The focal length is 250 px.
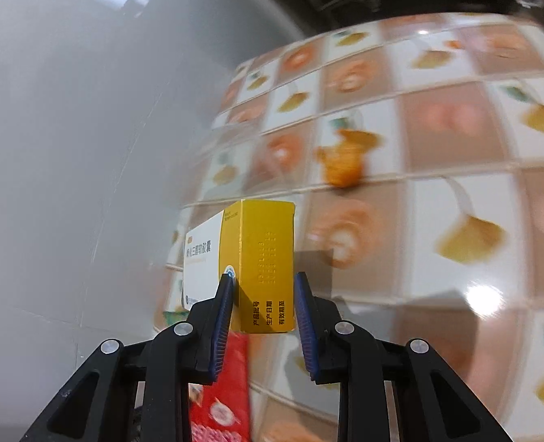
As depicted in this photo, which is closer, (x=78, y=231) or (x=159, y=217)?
(x=78, y=231)

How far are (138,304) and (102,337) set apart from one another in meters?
0.088

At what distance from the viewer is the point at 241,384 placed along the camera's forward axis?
0.193 meters

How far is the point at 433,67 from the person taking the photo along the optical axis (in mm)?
173

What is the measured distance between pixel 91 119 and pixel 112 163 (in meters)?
0.088

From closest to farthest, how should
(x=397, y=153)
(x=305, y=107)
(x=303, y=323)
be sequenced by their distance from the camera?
(x=303, y=323)
(x=397, y=153)
(x=305, y=107)

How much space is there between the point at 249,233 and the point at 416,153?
0.146 metres

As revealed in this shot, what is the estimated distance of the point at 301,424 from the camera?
14.4cm

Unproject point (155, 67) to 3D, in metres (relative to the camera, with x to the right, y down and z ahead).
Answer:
(-0.236, -0.314, 0.398)

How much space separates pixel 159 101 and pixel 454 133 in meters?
0.472

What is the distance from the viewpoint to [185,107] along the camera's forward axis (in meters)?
0.454

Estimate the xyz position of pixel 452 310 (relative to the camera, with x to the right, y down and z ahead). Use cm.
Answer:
(11.0, 5.4, 11.6)

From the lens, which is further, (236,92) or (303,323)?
(236,92)

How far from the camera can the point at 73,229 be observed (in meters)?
0.287

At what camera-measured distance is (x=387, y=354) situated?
68mm

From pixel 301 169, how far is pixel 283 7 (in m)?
0.918

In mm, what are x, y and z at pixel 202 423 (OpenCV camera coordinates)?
(-75, 221, 197)

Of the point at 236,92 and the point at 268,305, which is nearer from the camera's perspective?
the point at 268,305

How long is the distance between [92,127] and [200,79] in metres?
0.275

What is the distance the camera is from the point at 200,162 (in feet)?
1.305

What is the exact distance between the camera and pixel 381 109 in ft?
0.667

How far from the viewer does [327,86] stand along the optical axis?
0.868ft

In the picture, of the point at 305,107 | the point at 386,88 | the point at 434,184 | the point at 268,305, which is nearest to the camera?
the point at 268,305
